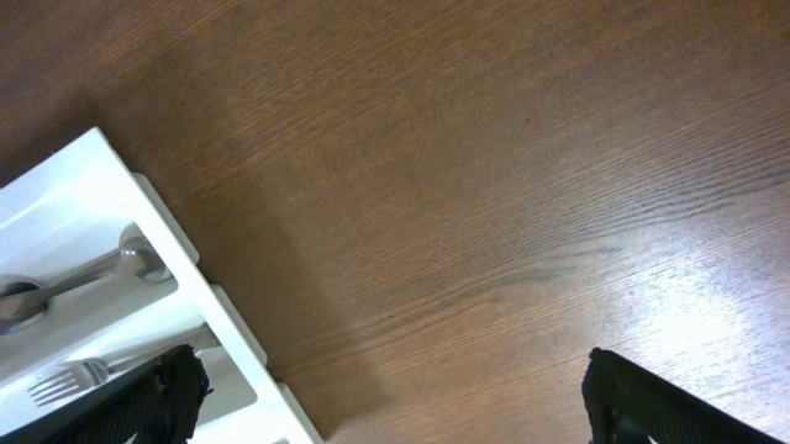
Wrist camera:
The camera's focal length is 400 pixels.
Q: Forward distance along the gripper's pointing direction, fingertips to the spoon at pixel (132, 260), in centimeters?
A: 20.6 cm.
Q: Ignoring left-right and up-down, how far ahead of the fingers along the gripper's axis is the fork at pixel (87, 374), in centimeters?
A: 18.8 cm.
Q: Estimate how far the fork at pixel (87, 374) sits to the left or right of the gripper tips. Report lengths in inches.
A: Left by 10.6 in.
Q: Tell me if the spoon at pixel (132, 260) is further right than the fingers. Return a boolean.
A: False
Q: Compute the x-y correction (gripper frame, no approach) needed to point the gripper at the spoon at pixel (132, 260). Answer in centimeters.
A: Left by 21.1 cm and down by 9.2 cm.
